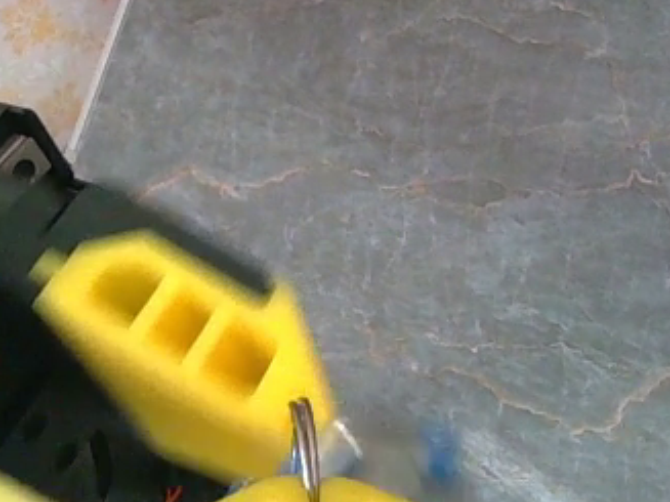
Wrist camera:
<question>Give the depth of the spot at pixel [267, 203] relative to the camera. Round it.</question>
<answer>Roughly 54cm.</answer>
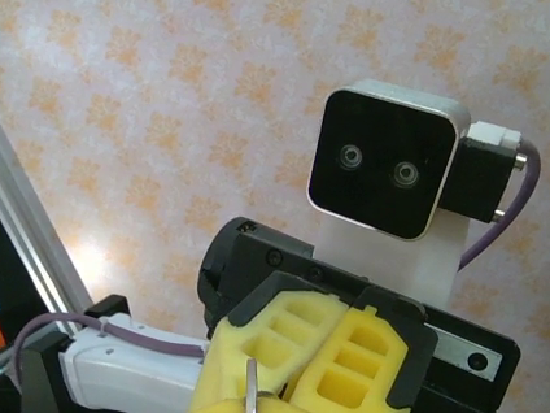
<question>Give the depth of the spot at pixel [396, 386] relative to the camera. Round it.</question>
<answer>Roughly 12cm.</answer>
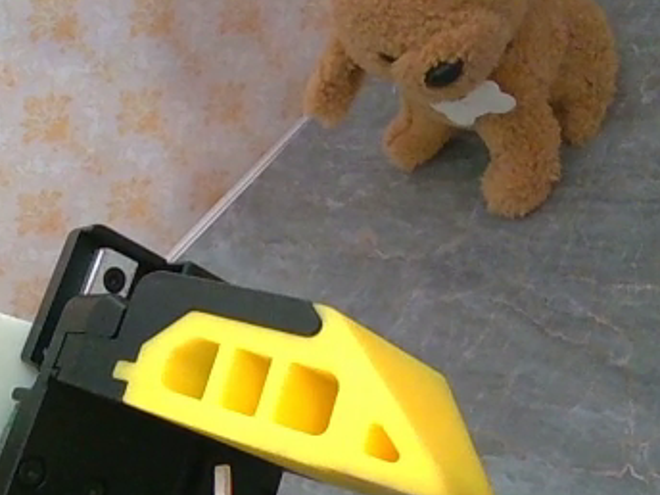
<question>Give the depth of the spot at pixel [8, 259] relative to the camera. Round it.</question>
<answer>Roughly 72cm.</answer>
